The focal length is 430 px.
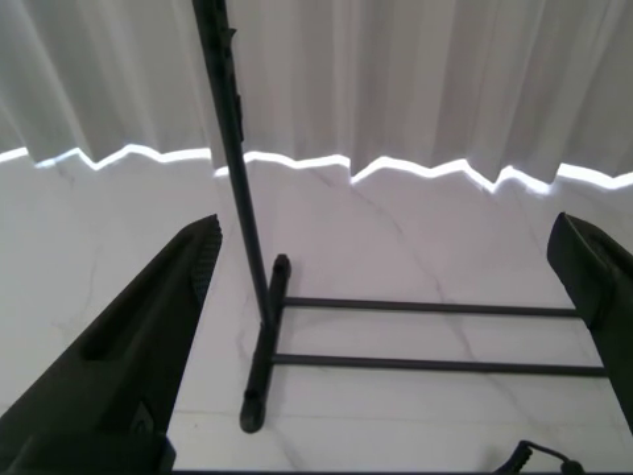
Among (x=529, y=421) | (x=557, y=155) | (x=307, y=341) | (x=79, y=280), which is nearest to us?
(x=529, y=421)

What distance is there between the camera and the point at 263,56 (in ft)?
3.794

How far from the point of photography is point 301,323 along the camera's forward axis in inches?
36.25

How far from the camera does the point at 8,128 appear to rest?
135.0 cm

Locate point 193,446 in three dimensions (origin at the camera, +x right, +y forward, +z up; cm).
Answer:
(-20.7, 74.4, -35.8)

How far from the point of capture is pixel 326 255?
3.512 ft

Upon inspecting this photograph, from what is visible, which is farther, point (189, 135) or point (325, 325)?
point (189, 135)

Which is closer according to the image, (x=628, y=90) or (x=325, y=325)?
(x=325, y=325)

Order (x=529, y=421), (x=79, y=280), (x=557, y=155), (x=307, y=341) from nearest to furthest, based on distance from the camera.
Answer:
(x=529, y=421) → (x=307, y=341) → (x=79, y=280) → (x=557, y=155)

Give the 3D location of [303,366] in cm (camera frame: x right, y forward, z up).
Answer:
(-2.0, 84.6, -25.4)

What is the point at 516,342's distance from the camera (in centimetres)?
86.0

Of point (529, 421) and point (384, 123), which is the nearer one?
point (529, 421)

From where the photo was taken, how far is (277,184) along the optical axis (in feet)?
4.236

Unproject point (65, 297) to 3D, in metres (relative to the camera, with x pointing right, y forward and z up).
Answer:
(-0.558, 0.999, -0.135)

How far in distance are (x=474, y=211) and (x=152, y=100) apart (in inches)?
38.76

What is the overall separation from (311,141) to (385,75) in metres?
0.295

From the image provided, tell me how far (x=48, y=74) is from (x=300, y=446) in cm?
117.7

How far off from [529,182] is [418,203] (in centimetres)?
37.2

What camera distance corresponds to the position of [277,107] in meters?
1.251

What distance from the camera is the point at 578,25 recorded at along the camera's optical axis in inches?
38.92

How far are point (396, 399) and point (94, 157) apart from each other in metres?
1.146

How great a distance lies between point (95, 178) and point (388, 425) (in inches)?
43.15

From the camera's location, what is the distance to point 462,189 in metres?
1.254
